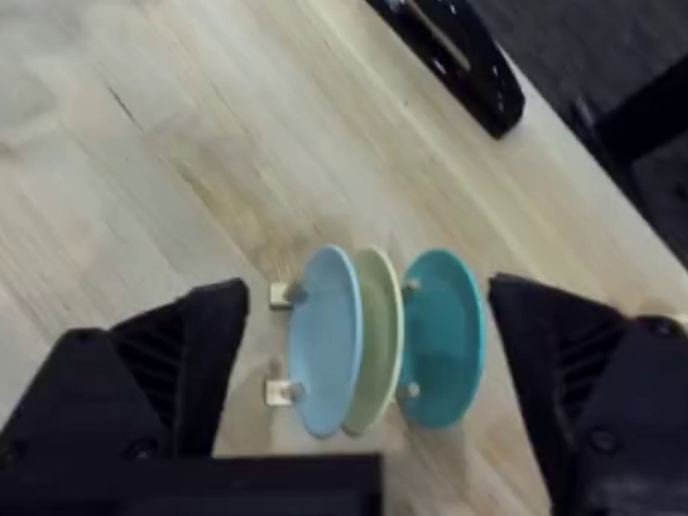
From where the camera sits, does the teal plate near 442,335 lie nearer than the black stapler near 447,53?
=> yep
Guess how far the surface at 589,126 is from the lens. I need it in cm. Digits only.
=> 151.5
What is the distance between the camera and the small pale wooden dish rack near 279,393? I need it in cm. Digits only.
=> 38.1
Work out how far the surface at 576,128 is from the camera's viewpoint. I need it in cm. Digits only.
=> 154.6
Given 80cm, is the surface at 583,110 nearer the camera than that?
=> nope
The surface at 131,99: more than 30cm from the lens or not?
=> yep
